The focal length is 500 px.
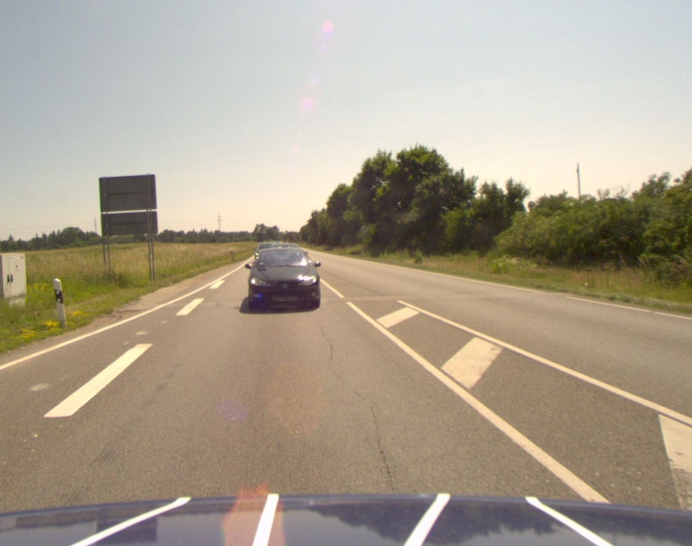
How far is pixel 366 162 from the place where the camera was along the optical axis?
185ft

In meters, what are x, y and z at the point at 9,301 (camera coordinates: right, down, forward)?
(-8.26, 0.71, 11.31)

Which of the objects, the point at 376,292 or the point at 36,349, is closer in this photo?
the point at 36,349

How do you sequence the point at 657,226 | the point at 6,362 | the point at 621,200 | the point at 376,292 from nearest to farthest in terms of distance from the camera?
the point at 6,362 < the point at 376,292 < the point at 657,226 < the point at 621,200

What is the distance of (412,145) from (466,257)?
22.0 meters

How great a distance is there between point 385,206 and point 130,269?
3083 cm

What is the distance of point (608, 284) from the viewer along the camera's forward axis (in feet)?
50.7

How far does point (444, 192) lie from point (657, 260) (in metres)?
21.4

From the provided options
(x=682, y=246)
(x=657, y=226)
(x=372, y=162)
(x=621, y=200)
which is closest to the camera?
(x=682, y=246)

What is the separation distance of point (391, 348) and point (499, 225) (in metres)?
25.4

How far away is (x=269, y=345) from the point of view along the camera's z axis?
8.15m

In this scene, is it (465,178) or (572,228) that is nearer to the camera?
(572,228)

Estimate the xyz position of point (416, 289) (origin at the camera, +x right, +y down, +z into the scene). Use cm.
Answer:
(208, 48, 1658)

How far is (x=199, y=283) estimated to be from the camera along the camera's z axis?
20515 millimetres

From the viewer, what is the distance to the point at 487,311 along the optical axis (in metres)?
11.7

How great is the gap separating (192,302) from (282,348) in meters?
6.69

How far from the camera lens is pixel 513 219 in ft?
107

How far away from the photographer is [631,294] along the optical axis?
1485 centimetres

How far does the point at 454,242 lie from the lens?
35080 millimetres

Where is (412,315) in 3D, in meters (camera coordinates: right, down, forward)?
(1.28, 0.87, 10.98)

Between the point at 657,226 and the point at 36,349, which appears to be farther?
the point at 657,226

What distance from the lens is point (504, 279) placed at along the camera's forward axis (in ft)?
62.0

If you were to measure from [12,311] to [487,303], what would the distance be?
1117 cm
